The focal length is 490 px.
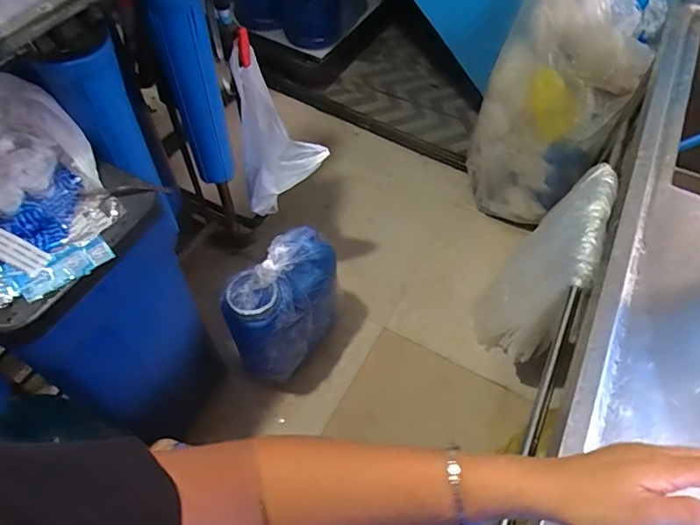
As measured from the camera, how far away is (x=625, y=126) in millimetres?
1335

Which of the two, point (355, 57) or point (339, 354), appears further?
point (355, 57)

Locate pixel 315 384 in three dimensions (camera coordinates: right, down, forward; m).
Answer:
(-0.102, 0.359, 1.457)

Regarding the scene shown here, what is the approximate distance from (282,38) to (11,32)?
162.7cm

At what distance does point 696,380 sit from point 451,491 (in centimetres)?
42.4

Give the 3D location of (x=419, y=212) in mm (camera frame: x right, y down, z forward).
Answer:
(273, -194, 1929)

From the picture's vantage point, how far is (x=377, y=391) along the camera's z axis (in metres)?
1.49

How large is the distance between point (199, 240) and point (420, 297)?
828mm

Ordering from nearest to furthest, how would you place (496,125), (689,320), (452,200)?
1. (689,320)
2. (496,125)
3. (452,200)

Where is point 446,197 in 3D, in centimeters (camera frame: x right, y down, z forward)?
(38.1, -25.6, 195.6)

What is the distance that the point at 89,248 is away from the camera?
779 mm

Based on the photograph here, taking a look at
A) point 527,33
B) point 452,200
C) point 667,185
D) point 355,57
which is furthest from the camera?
point 355,57

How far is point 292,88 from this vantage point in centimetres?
238.3

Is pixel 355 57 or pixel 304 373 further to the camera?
pixel 355 57

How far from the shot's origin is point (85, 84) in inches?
32.82

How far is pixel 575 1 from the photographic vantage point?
1.27 m

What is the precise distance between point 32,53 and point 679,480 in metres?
1.01

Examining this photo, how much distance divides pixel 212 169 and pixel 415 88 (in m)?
1.56

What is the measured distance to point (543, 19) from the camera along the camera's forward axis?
1.34 meters

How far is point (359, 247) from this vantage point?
71.03 inches

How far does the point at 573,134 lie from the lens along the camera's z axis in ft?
4.62

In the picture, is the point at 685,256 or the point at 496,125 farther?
the point at 496,125

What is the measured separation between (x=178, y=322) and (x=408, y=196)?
3.765 ft
